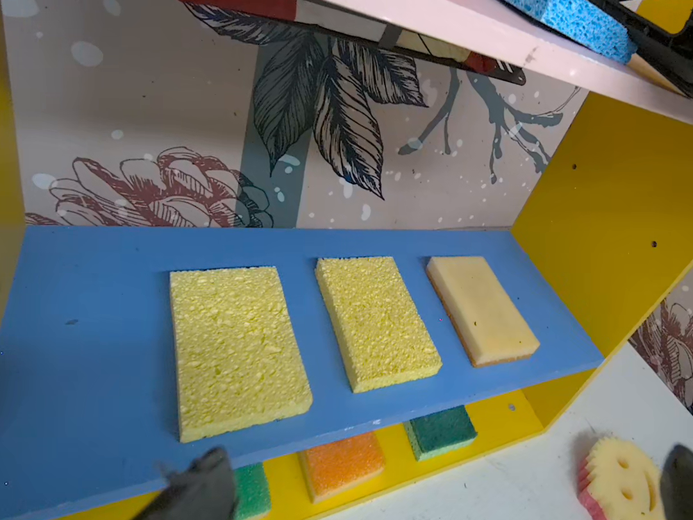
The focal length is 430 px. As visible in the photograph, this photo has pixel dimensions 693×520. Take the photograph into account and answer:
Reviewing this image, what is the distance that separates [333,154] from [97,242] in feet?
1.08

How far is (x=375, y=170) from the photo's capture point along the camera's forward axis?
0.68m

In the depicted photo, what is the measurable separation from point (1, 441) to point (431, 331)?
11.03 inches

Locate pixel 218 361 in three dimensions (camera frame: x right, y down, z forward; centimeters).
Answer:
(-7.8, 6.0, 31.7)

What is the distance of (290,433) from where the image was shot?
309 mm

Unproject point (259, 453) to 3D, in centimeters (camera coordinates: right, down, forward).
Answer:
(-4.9, 11.0, 29.8)

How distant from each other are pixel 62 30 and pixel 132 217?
20.7 cm

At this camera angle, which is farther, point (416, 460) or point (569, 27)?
point (416, 460)

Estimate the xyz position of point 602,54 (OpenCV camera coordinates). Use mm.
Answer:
(126, -95, 185)

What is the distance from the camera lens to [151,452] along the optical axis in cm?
28.7

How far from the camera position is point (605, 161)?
42.0cm

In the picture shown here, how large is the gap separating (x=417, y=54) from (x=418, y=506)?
1.343 feet

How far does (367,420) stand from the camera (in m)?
0.33

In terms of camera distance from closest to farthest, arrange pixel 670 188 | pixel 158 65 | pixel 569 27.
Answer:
pixel 569 27 → pixel 670 188 → pixel 158 65

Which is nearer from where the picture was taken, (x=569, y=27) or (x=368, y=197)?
(x=569, y=27)

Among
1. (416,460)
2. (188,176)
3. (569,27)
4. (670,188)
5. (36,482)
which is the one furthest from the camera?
(188,176)

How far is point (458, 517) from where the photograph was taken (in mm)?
439

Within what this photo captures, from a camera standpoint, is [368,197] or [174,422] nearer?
[174,422]

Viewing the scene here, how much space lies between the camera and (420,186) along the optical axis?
2.423 ft

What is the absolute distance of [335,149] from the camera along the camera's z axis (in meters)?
0.63

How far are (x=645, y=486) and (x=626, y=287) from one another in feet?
0.77

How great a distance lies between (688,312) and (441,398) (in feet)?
1.99

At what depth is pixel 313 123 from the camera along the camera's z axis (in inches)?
23.47
